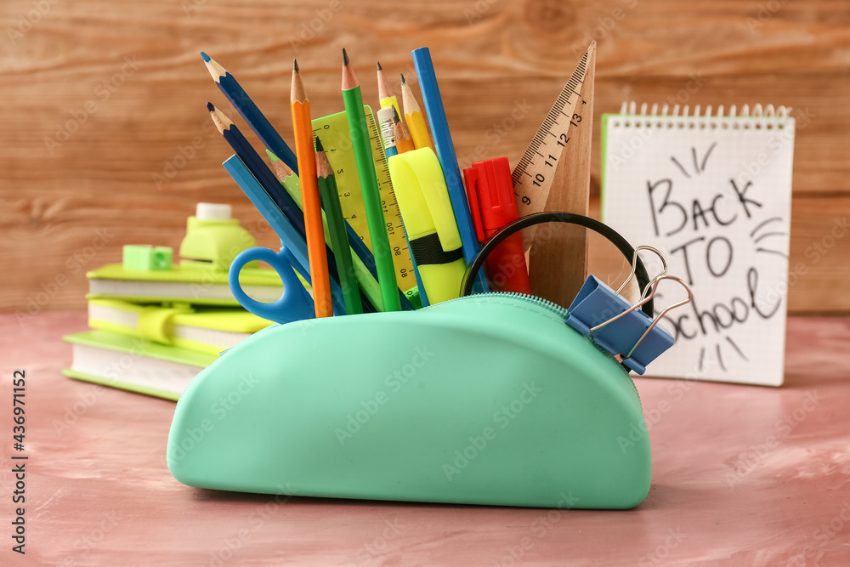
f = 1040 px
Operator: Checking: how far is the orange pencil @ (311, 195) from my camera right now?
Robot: 44 centimetres.
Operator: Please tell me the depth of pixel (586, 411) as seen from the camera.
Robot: 42 centimetres.
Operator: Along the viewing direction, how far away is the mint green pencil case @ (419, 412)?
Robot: 42 centimetres.
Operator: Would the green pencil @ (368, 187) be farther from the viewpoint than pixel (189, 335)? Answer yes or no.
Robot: No.
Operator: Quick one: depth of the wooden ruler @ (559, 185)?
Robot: 46 centimetres.
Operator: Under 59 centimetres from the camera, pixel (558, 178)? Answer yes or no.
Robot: Yes.
